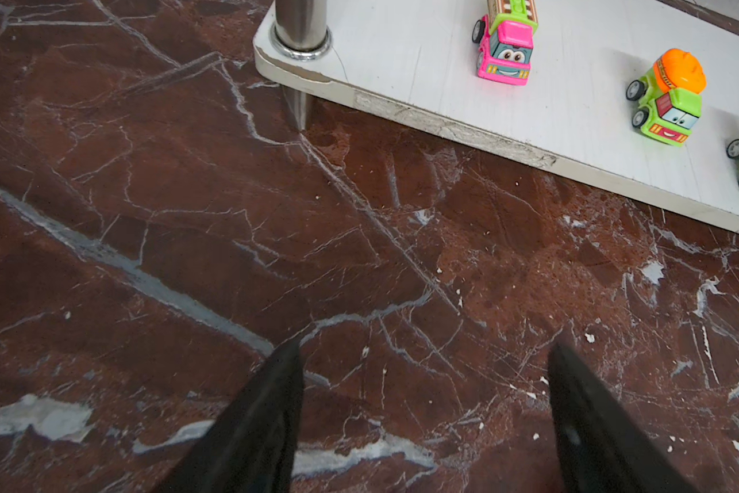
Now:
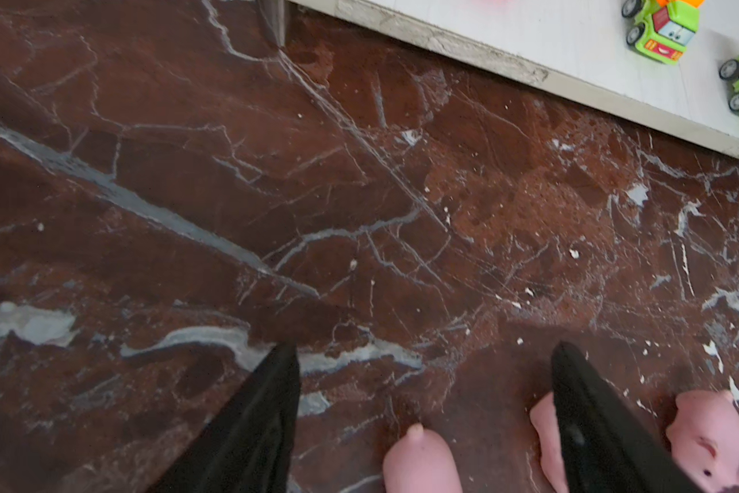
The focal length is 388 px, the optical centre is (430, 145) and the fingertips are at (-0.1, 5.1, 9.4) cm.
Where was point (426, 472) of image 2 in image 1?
out of view
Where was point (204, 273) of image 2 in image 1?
[219, 362]
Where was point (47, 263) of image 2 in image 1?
[71, 353]
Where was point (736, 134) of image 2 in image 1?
out of view
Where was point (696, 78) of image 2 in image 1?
[704, 158]
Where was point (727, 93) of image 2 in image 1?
[736, 173]
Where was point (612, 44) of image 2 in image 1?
[618, 127]
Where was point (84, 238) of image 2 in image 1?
[107, 326]
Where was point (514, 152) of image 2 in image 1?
[526, 230]
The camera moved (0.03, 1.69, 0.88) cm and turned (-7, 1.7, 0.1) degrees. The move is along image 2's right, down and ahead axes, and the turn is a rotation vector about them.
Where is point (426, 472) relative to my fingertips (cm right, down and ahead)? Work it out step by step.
Same point in image 1: out of view, so can't triangulate
Estimated depth: about 15.1 cm
Right of the camera: about -0.1 cm
Down from the camera: about 11.9 cm
Offset = (right, down, depth) - fingertips = (-0.1, 11.9, 15.1) - (-0.1, 5.1, 9.4) = (0.0, 6.8, 5.7) cm
Would the fingertips close on that exact spot? no
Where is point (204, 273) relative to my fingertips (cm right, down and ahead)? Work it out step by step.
Same point in image 1: (219, 362)
Lens distortion: small, but non-square pixels can throw off triangulation
Estimated depth: about 17.6 cm
Right of the camera: about -10.2 cm
Down from the camera: about 5.4 cm
Offset = (right, down, depth) - fingertips = (-10.2, 5.4, 17.6) - (-0.1, 5.1, 9.4) = (-10.1, 0.3, 8.2) cm
Would the fingertips close on that exact spot? no
